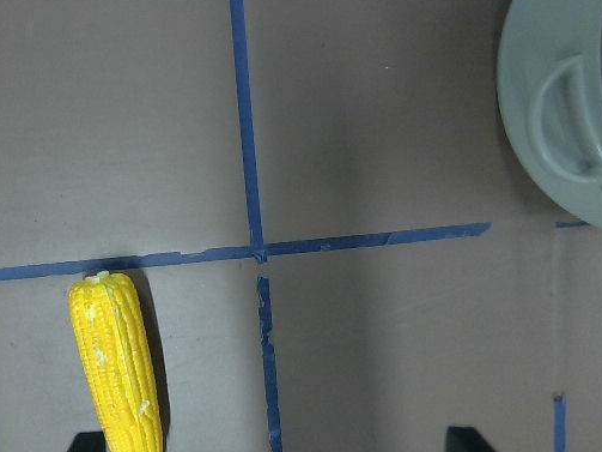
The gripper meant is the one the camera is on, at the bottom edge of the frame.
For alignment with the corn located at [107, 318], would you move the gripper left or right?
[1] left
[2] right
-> 1
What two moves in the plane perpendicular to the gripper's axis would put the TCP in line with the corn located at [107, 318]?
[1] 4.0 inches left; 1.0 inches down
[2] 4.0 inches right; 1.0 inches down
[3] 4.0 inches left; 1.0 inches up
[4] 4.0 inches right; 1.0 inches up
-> 1
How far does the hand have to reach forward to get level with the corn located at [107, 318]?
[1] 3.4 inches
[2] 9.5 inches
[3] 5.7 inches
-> 2
